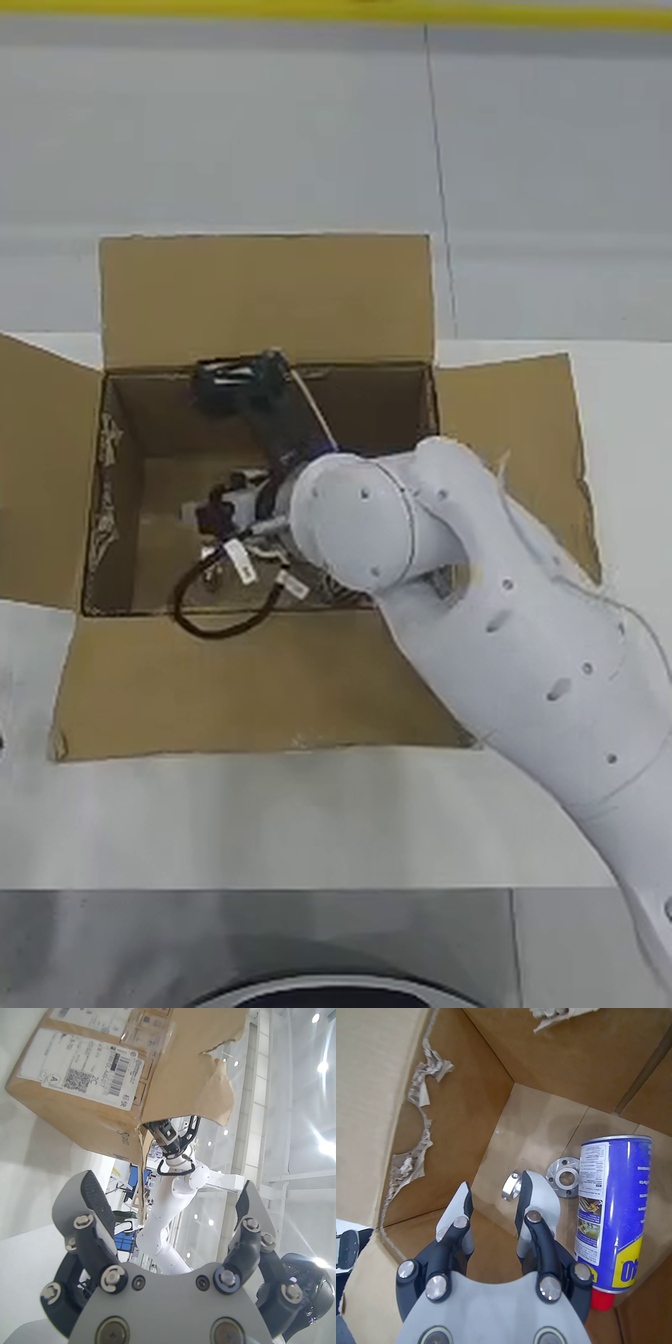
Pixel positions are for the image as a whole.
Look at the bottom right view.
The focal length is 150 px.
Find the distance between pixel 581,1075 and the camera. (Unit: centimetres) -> About 13.3 cm
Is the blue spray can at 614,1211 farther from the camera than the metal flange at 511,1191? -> No
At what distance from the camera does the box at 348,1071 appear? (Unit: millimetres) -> About 101 mm
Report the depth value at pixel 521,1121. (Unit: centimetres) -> About 23.3 cm
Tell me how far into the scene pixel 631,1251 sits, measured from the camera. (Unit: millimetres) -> About 142 mm
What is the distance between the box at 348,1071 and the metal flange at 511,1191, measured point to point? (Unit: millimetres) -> About 201 mm
